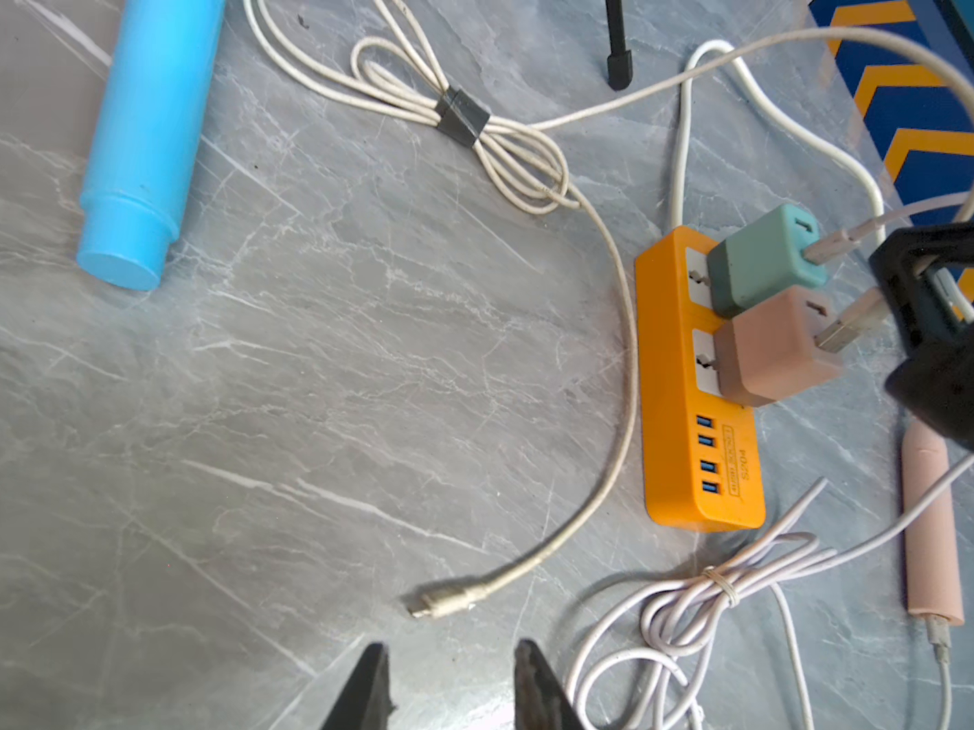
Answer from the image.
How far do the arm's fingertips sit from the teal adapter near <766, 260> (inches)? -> About 9.5 inches.
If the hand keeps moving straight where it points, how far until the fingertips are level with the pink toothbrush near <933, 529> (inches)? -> 7.0 inches from the fingertips.
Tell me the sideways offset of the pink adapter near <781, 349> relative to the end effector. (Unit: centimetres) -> Should be 15.5 centimetres right.
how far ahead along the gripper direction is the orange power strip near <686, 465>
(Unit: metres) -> 0.126 metres more.
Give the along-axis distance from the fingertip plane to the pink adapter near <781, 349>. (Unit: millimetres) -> Close to 143 millimetres.
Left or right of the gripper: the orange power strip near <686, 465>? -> For the orange power strip near <686, 465>, it's right.
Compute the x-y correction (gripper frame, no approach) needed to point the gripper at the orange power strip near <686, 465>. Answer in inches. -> Go 4.5 inches right and 1.5 inches down.
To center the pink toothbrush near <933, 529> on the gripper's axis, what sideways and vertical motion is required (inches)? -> You'd move 12.6 inches right and 4.8 inches down.
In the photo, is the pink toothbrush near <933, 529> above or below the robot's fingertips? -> The pink toothbrush near <933, 529> appears above the robot's fingertips in the photo.
